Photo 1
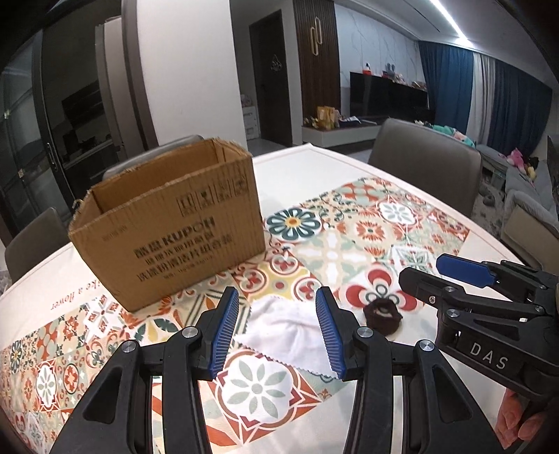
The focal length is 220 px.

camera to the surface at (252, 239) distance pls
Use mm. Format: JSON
{"result_mm": 293}
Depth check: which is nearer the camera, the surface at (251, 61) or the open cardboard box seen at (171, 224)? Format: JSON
{"result": "open cardboard box seen at (171, 224)"}
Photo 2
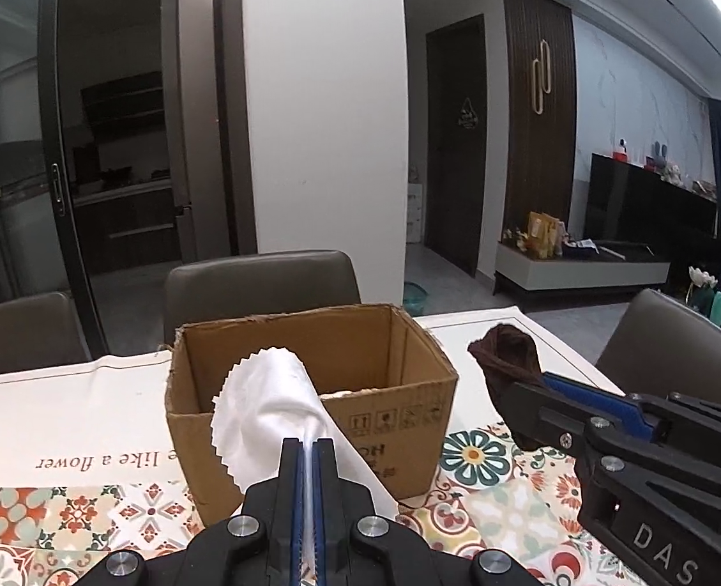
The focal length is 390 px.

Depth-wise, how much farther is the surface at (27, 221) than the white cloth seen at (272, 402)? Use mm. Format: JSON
{"result_mm": 1021}
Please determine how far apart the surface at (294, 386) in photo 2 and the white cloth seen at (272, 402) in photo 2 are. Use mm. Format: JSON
{"result_mm": 10}
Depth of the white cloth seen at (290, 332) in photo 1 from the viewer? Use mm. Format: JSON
{"result_mm": 222}
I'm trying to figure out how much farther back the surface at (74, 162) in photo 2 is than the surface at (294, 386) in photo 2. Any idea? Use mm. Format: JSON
{"result_mm": 2637}
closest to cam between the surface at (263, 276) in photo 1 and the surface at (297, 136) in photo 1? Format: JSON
{"result": "surface at (263, 276) in photo 1"}
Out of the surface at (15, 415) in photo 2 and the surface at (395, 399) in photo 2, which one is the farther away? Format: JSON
{"result": "surface at (15, 415) in photo 2"}
